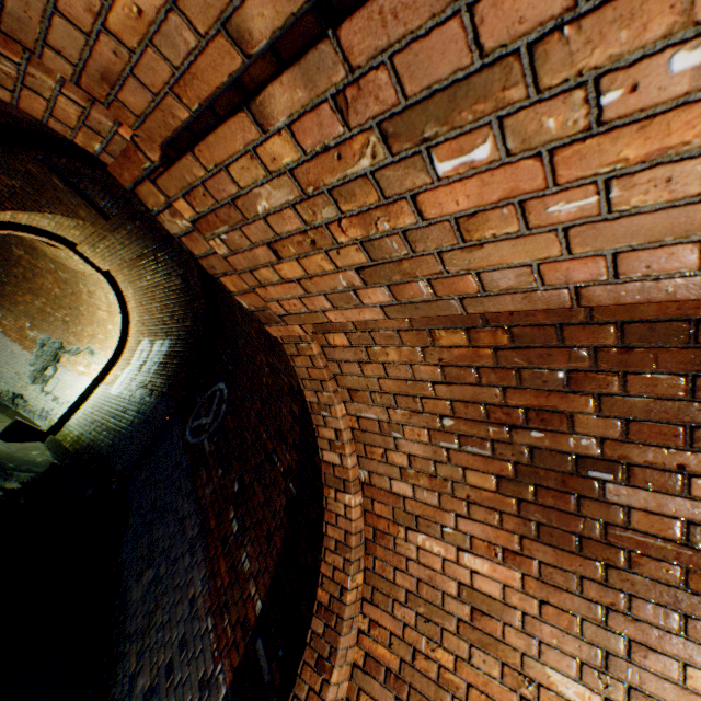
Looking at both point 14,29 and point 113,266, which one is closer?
point 14,29

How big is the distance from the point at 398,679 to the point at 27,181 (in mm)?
10199

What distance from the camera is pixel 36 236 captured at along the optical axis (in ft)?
28.1

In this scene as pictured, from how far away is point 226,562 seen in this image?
3396 millimetres

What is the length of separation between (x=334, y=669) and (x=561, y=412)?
2024mm

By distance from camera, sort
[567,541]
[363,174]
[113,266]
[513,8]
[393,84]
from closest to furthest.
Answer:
[513,8]
[393,84]
[363,174]
[567,541]
[113,266]

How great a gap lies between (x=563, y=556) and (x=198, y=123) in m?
2.15

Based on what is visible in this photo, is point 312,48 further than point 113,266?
No

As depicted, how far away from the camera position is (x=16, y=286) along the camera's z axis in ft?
37.1

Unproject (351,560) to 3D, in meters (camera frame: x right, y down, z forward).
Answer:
(0.00, 1.30, 2.18)

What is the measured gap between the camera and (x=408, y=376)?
167cm

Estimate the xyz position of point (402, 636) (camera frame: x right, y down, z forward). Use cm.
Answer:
(30, 165, 202)

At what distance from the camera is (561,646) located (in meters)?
1.52

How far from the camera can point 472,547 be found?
1.76 m

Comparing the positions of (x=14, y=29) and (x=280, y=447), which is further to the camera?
(x=280, y=447)

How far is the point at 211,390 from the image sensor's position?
225 inches

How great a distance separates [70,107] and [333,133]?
100 cm

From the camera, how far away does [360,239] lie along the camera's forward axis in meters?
1.09

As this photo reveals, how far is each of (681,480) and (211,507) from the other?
4.14 m

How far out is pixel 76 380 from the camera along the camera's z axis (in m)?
10.5

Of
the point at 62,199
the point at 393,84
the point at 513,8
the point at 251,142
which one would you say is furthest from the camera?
the point at 62,199

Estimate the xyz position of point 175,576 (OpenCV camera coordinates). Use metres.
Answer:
(-1.83, 2.36, 3.66)

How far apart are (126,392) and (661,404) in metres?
9.27
